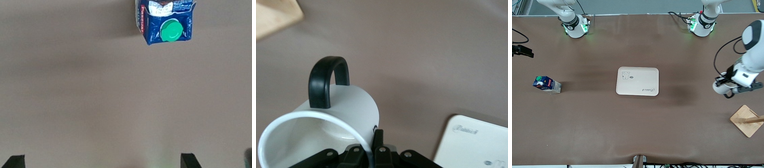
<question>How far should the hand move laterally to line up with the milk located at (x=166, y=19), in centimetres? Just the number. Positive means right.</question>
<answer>8</answer>
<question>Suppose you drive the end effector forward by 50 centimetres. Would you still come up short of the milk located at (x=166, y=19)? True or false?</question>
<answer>False</answer>
